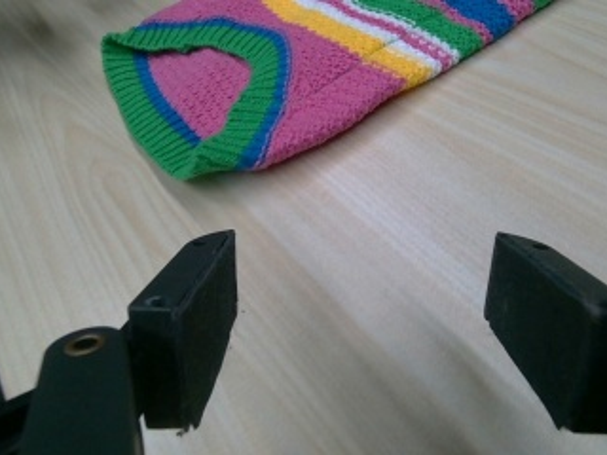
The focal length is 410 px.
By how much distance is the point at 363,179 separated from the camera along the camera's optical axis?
0.161m

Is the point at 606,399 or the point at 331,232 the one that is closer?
the point at 606,399

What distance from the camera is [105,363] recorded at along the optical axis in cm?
6.1

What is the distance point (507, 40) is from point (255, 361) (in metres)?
0.175

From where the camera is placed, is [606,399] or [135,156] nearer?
[606,399]

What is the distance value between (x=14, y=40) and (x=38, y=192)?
163 millimetres

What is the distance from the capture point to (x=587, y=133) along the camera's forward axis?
0.147 metres

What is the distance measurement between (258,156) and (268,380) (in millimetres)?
84

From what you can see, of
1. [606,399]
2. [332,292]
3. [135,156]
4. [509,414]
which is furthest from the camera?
[135,156]

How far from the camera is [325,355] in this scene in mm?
129

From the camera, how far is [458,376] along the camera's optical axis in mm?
116

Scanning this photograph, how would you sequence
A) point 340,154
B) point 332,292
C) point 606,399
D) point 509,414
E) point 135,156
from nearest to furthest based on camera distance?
1. point 606,399
2. point 509,414
3. point 332,292
4. point 340,154
5. point 135,156

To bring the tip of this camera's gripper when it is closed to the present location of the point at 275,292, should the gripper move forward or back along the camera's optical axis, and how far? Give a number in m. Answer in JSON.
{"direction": "forward", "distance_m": 0.032}

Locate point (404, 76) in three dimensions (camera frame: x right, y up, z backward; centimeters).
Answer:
(4.3, 6.4, -17.2)

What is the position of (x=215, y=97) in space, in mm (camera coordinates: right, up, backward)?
(-42, 63, -200)

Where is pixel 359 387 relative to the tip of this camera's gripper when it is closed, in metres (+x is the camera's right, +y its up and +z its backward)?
(0.003, -0.041, -0.009)

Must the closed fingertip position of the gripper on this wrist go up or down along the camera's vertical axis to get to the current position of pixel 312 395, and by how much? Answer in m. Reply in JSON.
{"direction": "down", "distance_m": 0.044}

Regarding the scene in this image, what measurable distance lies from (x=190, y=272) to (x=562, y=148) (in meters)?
0.140

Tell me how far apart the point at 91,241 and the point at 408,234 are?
130 millimetres

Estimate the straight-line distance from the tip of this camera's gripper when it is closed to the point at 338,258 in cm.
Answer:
3.4

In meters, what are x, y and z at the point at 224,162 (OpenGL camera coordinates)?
(-0.031, 0.026, -0.164)

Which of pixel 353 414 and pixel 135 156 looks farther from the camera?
pixel 135 156

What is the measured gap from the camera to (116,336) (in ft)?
0.218

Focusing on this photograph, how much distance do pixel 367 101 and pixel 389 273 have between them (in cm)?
7.4

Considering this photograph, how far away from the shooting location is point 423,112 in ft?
0.562

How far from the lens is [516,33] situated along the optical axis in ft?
0.601

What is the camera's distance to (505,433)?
4.19 inches
